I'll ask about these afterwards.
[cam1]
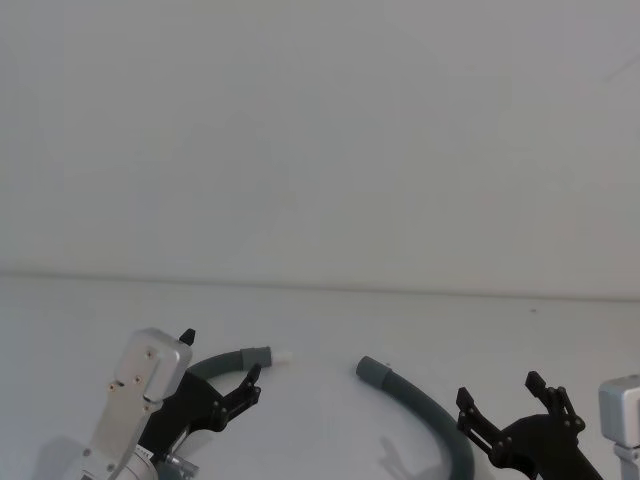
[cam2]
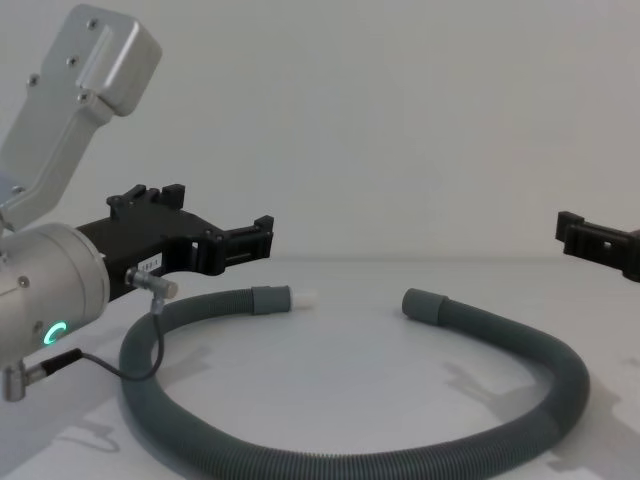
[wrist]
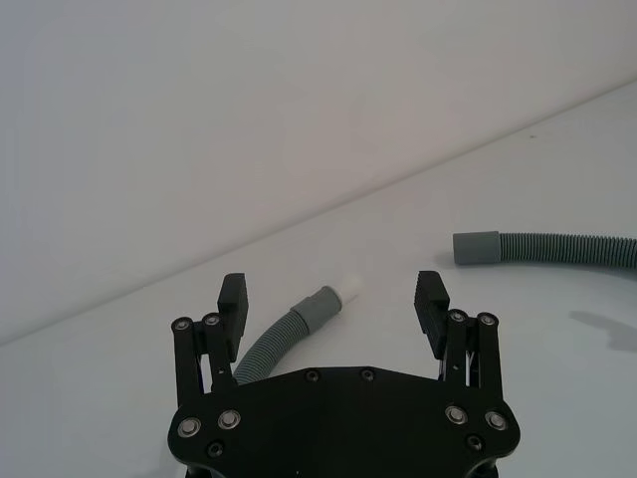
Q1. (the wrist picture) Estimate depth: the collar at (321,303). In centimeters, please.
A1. 30.1 cm.

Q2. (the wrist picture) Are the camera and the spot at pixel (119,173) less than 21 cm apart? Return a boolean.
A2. False

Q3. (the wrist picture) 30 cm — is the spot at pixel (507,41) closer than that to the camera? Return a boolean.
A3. False

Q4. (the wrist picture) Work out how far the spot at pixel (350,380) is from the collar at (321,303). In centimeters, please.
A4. 18.3 cm.

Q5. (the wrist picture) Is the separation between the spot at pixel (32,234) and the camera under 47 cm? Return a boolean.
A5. True

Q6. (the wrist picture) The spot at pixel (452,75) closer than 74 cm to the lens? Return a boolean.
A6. True

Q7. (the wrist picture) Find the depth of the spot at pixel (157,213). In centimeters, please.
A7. 38.7 cm.

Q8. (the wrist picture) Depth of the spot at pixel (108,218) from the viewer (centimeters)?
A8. 36.3 cm.

